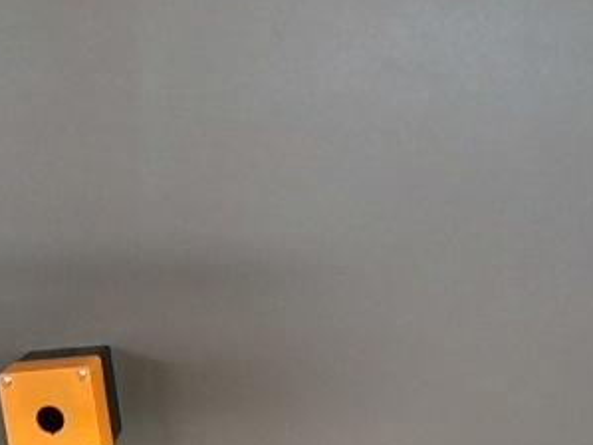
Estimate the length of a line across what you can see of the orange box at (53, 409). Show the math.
Physical size ≈ 8.9 cm
Endpoints: (2, 416), (118, 401)
Apparent size = √((118 − 2)² + (416 − 401)²) = 117 px
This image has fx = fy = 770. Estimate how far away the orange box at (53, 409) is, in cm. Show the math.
Depth = focal length × physical size ÷ apparent size = 770 × 8.9 ÷ 117 = 58.6 cm
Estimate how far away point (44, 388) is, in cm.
58.0
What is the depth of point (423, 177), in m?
0.60
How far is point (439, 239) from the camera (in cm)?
61.0
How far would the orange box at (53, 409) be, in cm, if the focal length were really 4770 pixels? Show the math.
Depth = focal length × physical size ÷ apparent size = 4770 × 8.9 ÷ 117 = 362.8 cm
